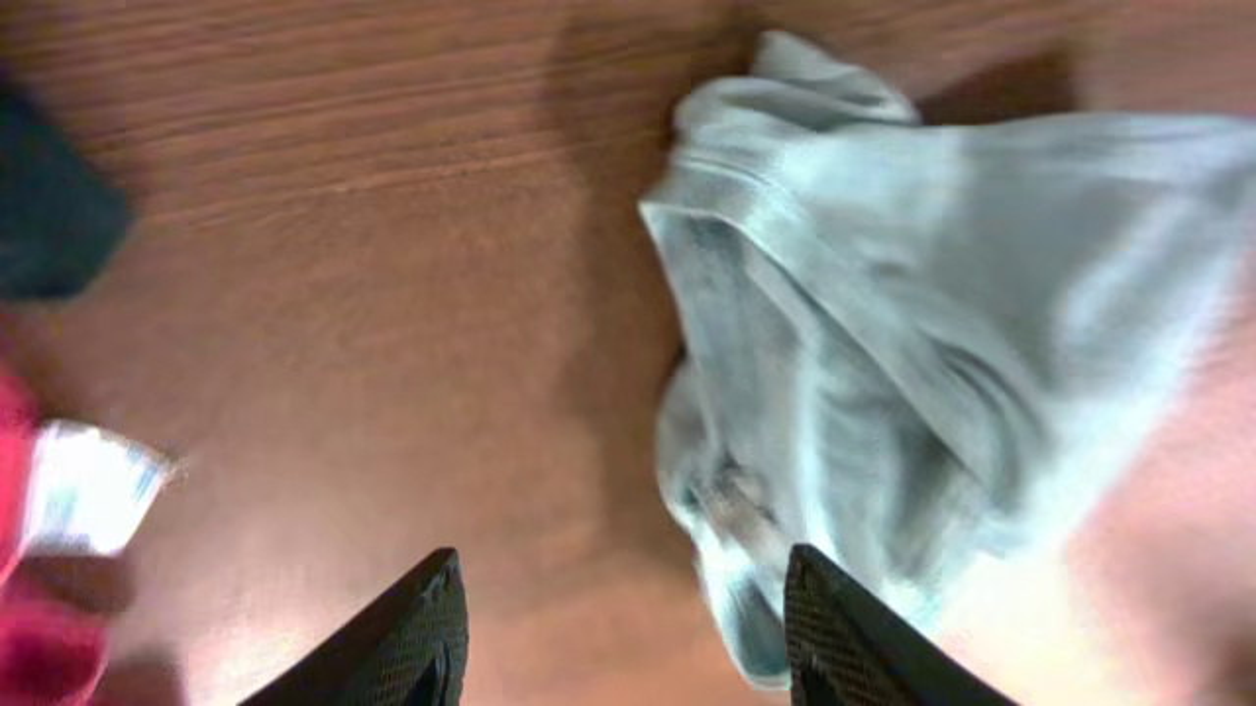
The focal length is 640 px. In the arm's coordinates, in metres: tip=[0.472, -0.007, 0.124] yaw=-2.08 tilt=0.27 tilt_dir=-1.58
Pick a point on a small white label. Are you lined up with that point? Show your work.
Small white label: at (99, 473)
Where the gripper would land: (533, 326)
Offset right in the image: about -0.138 m
Offset up in the image: about -0.039 m
Image right, in the arm's axes = (cos(yaw), sin(yaw)) = (cos(-2.08), sin(-2.08)) = (-0.487, -0.873)
Image up, in the arm's axes = (-sin(yaw), cos(yaw)) = (0.873, -0.487)
Move = offset right * image right + offset up * image up = -0.138 * (-0.487, -0.873) + (-0.039) * (0.873, -0.487) = (0.033, 0.139) m
Target = tip + move = (0.472, -0.007) + (0.033, 0.139) = (0.505, 0.132) m
Distance to move = sqrt(0.033^2 + 0.139^2) = 0.143 m
Lined up (within 0.02 m)? 0.143 >= 0.02, so no
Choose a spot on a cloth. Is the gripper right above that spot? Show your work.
Cloth: at (952, 285)
Where the gripper would land: (533, 326)
Offset right in the image: about 0.138 m
Offset up in the image: about 0.017 m
Image right, in the arm's axes = (cos(yaw), sin(yaw)) = (cos(-2.08), sin(-2.08)) = (-0.487, -0.873)
Image up, in the arm's axes = (-sin(yaw), cos(yaw)) = (0.873, -0.487)
Move = offset right * image right + offset up * image up = 0.138 * (-0.487, -0.873) + 0.017 * (0.873, -0.487) = (-0.052, -0.129) m
Target = tip + move = (0.472, -0.007) + (-0.052, -0.129) = (0.420, -0.136) m
Distance to move = sqrt((-0.052)^2 + (-0.129)^2) = 0.139 m
Lined up (within 0.02 m)? 0.139 >= 0.02, so no
